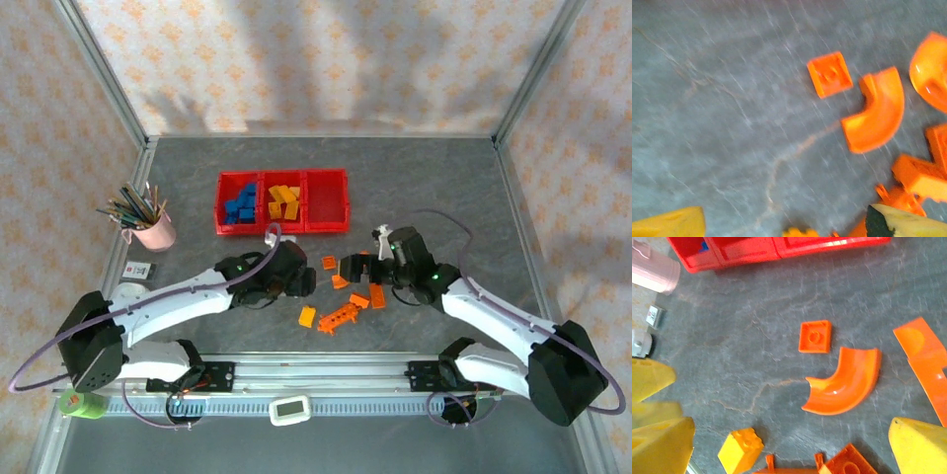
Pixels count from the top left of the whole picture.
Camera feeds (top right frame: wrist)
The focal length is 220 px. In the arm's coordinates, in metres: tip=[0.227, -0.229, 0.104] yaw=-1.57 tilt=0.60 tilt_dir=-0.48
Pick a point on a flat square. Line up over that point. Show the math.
Flat square: pixel (829, 74)
Going straight down, the gripper lands at: (751, 184)
Offset right in the image ≈ 0.070 m
Offset up in the image ≈ 0.097 m
Image right, in the arm's axes = (cos(yaw), sin(yaw)) = (cos(-1.57), sin(-1.57)) = (0.001, -1.000)
Image up, in the arm's axes = (-sin(yaw), cos(yaw)) = (1.000, 0.001)
Move = offset right × image right + offset up × image up = 0.070 × (0.001, -1.000) + 0.097 × (1.000, 0.001) = (0.097, -0.070) m
Goal = tip + move = (0.227, -0.229) + (0.097, -0.070) = (0.324, -0.299) m
Length of the move = √(0.097² + (-0.070)²) = 0.120 m
Lined up before moving (within 0.02 m)? 0.120 ≥ 0.02, so no
